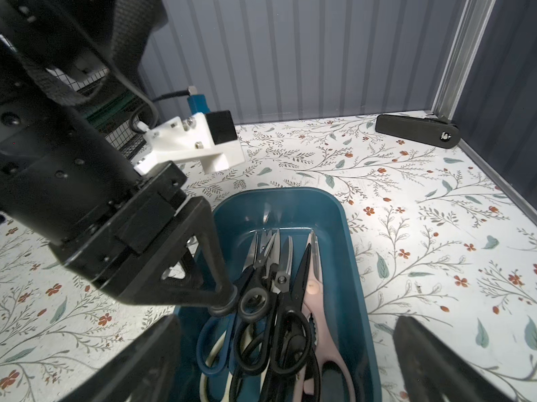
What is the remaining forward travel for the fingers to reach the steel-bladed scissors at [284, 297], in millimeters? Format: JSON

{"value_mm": 108}

